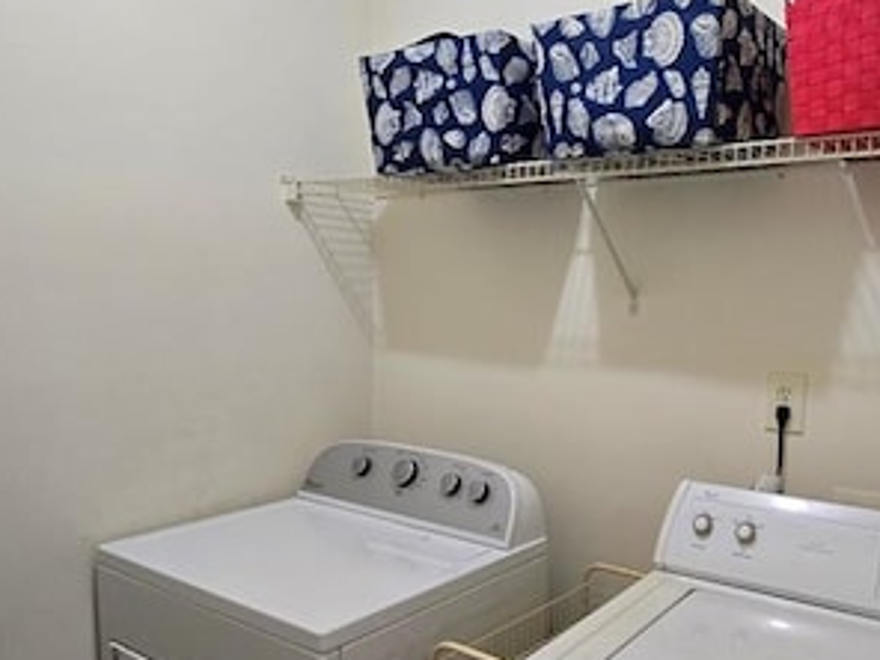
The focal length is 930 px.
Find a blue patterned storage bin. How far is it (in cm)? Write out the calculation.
Position in the image: (661, 72)
Endpoints: (542, 90), (783, 57)
Span in pixels = sqrt((783 - 542)**2 + (90 - 57)**2) = 243 px
Actual span ~ 41.8 cm
Depth = focal length * actual span / span in pixels = 930 * 41.8 / 243 = 160.0 cm
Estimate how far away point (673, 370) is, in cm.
195.5
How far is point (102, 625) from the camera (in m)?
1.868
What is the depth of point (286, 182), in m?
2.151
